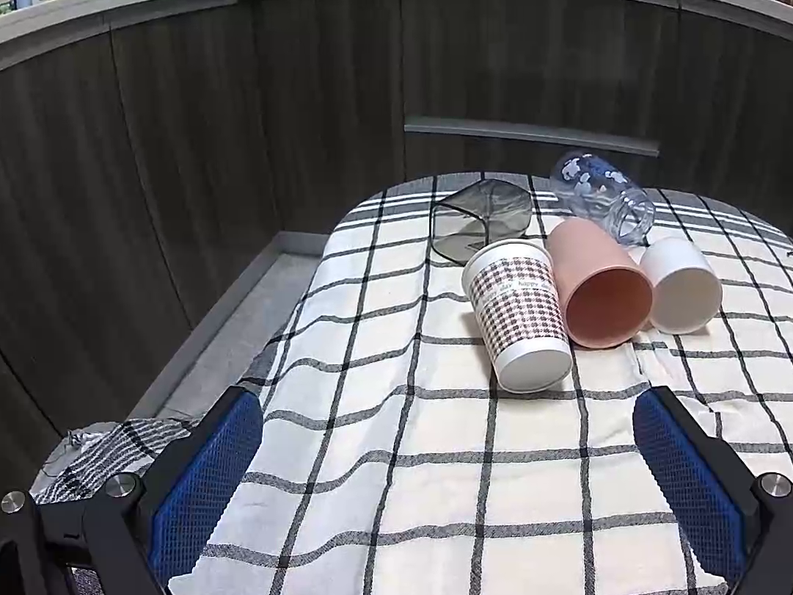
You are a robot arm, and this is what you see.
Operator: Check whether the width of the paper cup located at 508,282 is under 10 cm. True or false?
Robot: true
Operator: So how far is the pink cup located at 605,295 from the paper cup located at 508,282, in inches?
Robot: 4 in
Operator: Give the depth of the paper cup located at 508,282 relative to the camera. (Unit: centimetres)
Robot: 31 cm
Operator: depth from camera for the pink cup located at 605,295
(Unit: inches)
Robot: 14 in
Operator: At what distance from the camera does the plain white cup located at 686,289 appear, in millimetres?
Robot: 326 mm
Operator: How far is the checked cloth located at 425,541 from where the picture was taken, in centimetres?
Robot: 21 cm
